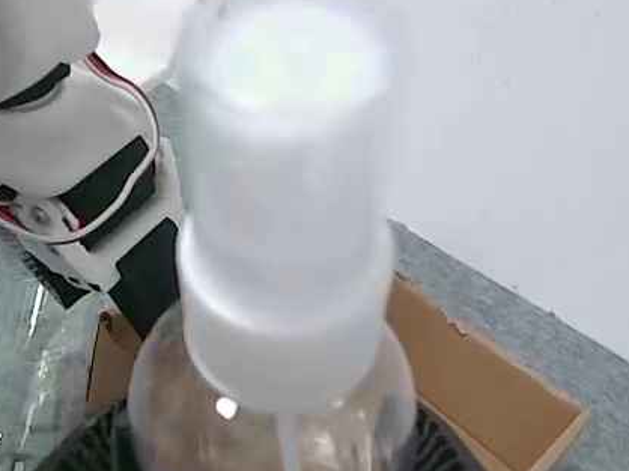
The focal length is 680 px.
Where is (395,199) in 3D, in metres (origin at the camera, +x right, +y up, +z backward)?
(0.063, 0.028, -0.538)

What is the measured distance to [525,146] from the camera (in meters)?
0.475

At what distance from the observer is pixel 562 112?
456mm

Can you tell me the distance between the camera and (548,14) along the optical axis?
17.22 inches

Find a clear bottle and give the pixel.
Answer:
(265, 404)

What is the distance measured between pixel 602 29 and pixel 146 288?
0.332 meters

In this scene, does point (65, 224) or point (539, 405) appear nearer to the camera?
point (65, 224)

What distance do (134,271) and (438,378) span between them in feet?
0.630

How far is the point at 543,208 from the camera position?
484mm

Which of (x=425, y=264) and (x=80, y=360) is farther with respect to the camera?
(x=425, y=264)

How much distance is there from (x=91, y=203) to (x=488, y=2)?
0.340 meters

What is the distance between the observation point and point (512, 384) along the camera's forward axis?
33.5 centimetres

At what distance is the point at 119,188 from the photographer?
0.201 meters

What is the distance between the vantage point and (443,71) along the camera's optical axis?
483 mm

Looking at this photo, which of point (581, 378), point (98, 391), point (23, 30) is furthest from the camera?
point (581, 378)

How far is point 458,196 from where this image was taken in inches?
20.17

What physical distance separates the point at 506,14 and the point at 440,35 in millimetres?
45

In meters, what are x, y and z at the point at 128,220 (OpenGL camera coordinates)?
(-0.058, 0.005, -0.212)
